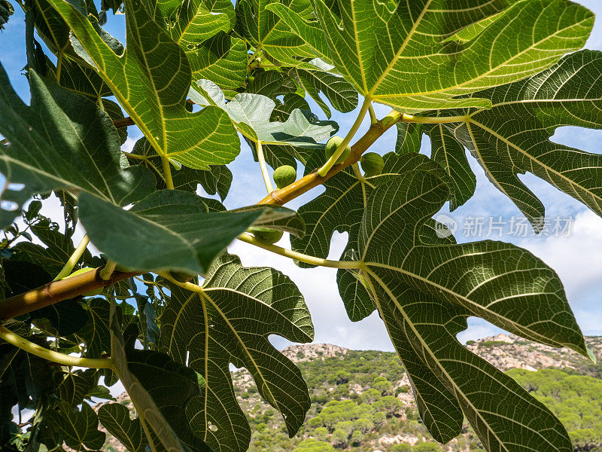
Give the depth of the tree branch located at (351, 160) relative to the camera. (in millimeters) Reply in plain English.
The depth of the tree branch located at (351, 160) is 502 millimeters.
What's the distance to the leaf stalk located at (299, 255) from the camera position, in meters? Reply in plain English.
Seen from the camera, the leaf stalk located at (299, 255) lies at a depth of 0.463 meters.
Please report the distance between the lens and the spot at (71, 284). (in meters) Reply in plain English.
Along the camera's viewing axis, the spot at (71, 284) is 0.405 meters out.
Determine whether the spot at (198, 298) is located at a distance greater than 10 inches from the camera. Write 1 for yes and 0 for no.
1
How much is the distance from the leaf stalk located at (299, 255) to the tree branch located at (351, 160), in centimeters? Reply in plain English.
Going straight from the leaf stalk located at (299, 255) to the tree branch located at (351, 160) covers 10.1 centimeters.
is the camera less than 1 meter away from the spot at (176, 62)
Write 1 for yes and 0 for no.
1
